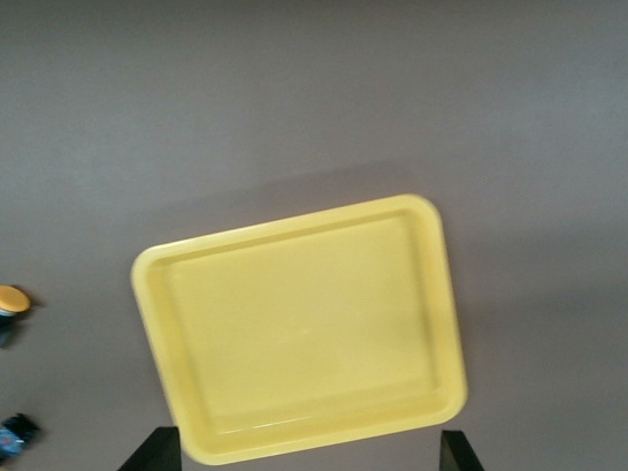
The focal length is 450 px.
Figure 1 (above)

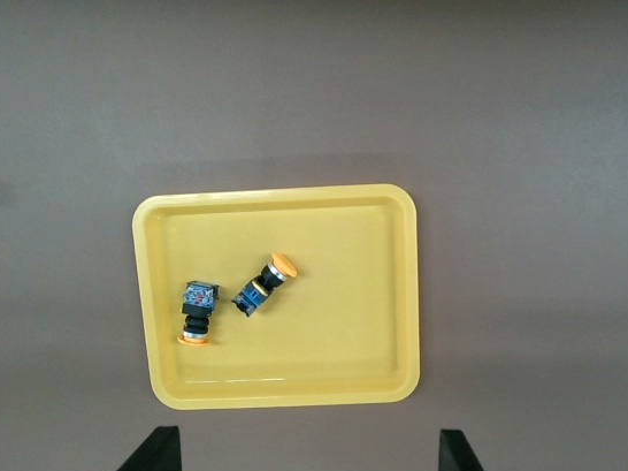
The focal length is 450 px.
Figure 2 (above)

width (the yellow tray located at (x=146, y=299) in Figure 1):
336 millimetres
